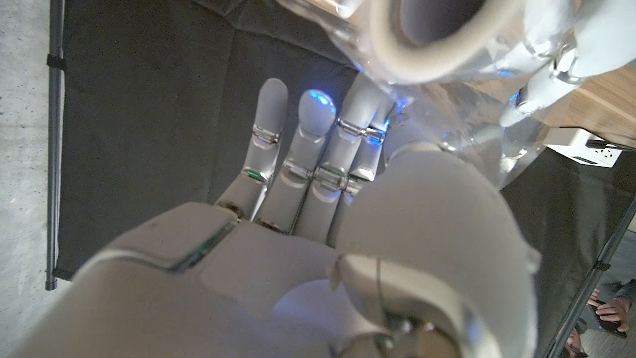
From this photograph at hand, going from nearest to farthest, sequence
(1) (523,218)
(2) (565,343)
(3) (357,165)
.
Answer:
1. (3) (357,165)
2. (1) (523,218)
3. (2) (565,343)

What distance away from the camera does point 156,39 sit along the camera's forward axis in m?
0.524

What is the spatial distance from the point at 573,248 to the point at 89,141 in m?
1.411

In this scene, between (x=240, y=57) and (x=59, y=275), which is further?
(x=59, y=275)

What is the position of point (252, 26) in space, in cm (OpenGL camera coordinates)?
(-16.1, 34.7, -51.7)

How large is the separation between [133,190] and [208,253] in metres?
0.730

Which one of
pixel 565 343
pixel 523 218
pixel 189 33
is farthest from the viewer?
pixel 565 343

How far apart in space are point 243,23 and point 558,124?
801 millimetres

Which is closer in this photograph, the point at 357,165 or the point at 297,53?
the point at 357,165

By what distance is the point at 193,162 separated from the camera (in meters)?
0.589

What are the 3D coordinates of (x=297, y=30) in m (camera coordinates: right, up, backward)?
(-0.057, 0.339, -0.517)

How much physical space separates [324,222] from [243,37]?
56.6cm

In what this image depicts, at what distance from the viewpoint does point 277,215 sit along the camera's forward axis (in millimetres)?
109

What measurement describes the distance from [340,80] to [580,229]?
32.32 inches

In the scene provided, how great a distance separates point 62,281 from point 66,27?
66.1cm

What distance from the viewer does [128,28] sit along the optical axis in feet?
1.704

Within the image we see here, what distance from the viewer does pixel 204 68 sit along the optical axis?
21.18 inches

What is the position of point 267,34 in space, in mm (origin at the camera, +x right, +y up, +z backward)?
(-127, 332, -520)

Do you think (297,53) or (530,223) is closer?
(297,53)

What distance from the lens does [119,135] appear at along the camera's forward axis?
57.5 centimetres

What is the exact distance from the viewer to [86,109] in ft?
1.842

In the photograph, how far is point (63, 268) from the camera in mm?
663

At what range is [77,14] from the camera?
20.18 inches
